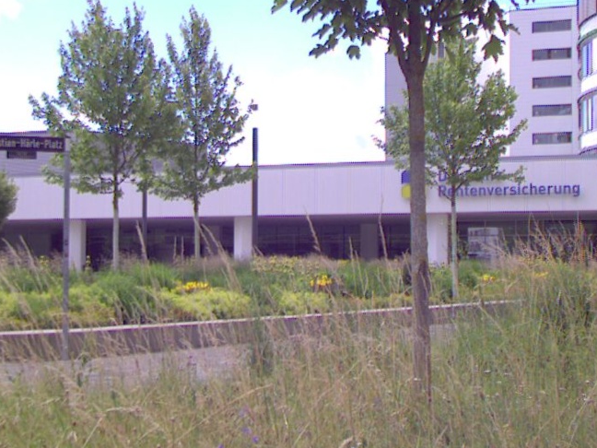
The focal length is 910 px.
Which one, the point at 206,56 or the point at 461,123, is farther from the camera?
the point at 206,56

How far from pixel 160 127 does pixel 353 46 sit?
1417cm

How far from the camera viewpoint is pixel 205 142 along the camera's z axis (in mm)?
23604

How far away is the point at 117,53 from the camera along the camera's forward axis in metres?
19.6

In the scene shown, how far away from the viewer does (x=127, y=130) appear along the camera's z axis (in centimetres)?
2005

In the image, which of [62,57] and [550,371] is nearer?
[550,371]

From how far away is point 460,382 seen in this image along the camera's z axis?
21.2ft

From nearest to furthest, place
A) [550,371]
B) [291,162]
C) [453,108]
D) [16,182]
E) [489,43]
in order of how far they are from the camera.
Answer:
[489,43] < [550,371] < [453,108] < [291,162] < [16,182]

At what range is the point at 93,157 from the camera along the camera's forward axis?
19.5 m

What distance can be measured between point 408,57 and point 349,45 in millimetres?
551

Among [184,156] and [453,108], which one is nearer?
[453,108]

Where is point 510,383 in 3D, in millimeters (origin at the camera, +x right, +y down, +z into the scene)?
(1514, 1099, 6629)

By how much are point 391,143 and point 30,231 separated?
42.3 m

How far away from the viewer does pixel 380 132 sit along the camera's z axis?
71.8ft

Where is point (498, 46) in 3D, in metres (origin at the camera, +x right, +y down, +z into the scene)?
(1.28, -1.10, 5.99)

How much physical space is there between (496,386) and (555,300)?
2.70m

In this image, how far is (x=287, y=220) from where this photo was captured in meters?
53.8

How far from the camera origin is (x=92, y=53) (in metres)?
20.6

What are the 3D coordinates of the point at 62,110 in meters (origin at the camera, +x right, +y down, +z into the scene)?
(-5.43, -2.50, 20.73)

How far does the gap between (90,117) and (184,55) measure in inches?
124

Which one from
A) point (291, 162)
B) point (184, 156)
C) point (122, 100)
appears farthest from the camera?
point (291, 162)

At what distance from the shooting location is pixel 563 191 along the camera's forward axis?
137 feet

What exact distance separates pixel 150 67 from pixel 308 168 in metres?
25.1
